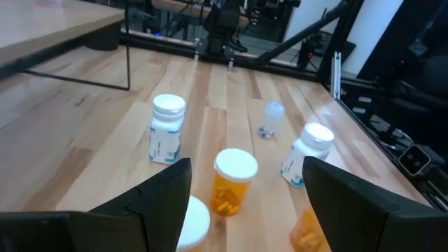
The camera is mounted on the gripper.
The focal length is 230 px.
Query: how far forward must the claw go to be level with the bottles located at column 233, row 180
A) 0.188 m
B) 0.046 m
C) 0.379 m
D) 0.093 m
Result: D
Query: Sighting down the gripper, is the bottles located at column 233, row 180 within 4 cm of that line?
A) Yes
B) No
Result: B
